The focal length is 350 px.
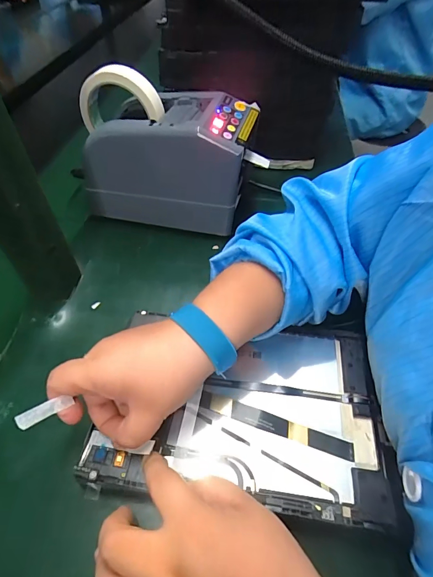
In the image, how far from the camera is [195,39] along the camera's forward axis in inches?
18.43

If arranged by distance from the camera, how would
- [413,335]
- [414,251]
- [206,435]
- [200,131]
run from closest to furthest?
[413,335]
[414,251]
[206,435]
[200,131]

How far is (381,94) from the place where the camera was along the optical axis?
1119 millimetres

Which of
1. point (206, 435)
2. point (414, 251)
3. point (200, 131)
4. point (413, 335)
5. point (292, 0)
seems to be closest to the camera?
point (413, 335)

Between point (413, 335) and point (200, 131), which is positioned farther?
point (200, 131)

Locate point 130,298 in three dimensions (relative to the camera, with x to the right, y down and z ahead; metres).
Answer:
(-0.096, 0.011, 0.385)

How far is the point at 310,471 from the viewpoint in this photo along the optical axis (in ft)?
0.810

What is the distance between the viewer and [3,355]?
33.4cm

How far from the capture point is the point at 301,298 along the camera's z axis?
0.897ft

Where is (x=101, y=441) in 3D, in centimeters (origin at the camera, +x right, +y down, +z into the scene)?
(-8.6, 11.4, 25.8)

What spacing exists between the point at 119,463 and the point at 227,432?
82 mm

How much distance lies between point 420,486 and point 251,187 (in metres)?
0.414

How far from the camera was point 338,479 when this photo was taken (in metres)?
0.242

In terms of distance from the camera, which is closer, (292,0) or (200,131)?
(200,131)

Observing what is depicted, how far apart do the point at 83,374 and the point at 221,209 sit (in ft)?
0.836

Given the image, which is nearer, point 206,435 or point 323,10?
point 206,435

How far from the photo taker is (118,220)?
46.2cm

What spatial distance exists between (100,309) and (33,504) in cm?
18.0

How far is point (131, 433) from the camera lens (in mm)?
233

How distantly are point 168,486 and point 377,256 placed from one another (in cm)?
21.4

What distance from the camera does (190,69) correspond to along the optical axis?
475 mm

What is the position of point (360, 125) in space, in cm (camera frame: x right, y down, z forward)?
(50.5, -57.3, 121.3)

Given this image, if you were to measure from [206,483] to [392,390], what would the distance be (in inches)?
5.17
